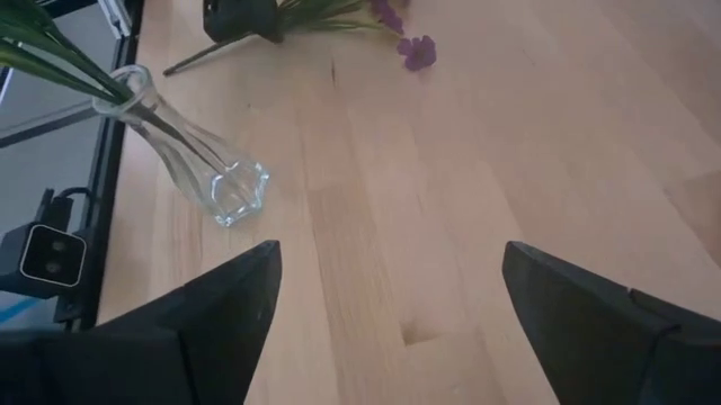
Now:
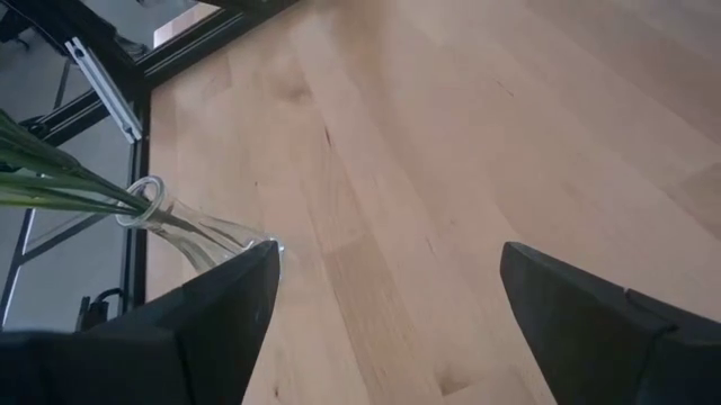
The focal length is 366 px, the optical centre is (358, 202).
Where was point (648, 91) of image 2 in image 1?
[671, 87]
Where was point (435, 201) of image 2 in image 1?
[433, 158]
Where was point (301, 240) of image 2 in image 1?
[287, 172]
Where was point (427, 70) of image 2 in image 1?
[451, 21]
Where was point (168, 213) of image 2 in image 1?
[151, 111]
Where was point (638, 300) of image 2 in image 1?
on the gripper
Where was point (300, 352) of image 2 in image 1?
hidden
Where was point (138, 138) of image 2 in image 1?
[125, 35]
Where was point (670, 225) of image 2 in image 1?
[660, 222]
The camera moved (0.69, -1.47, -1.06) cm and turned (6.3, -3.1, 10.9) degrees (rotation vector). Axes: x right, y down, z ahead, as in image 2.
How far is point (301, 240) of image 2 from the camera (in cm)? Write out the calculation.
Same point in image 1: (287, 172)
Lens distortion: small
With the camera's turn undone = (287, 172) rotated by (-6.3, 3.1, -10.9) degrees = (307, 224)
Parallax in y = 224 - 240 = -16 px
Pixels from centre = 224 - 202 = 22 px
Depth = (focal length * move down - pixels from centre * move ahead) / parallax = (366 * (-1.47) - 22 * (-1.06)) / (-16) = (-538.02 - (-23.32)) / (-16) = -514.7 / (-16) = 32.2 cm
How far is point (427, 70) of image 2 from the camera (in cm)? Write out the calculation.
Same point in image 1: (451, 21)
Lens distortion: small
With the camera's turn undone = (451, 21) rotated by (-6.3, 3.1, -10.9) degrees = (436, 51)
Parallax in y = 51 - 70 = -19 px
Pixels from centre = 51 - 202 = -151 px
Depth = (focal length * move down - pixels from centre * move ahead) / parallax = (366 * (-1.47) - (-151) * (-1.06)) / (-19) = (-538.02 - 160.06) / (-19) = -698.08 / (-19) = 36.7 cm
